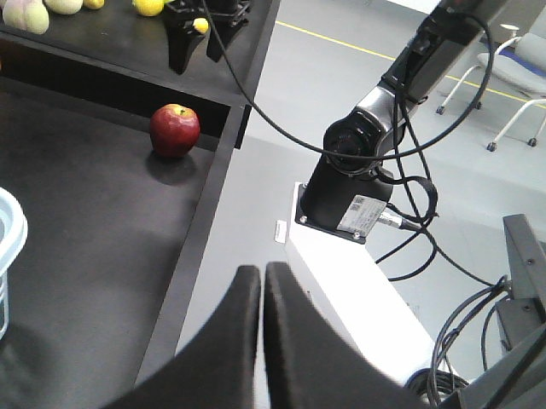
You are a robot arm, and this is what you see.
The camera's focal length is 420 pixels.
A gripper closing on the red apple at (175,129) needs an opening of about 3.0 inches.
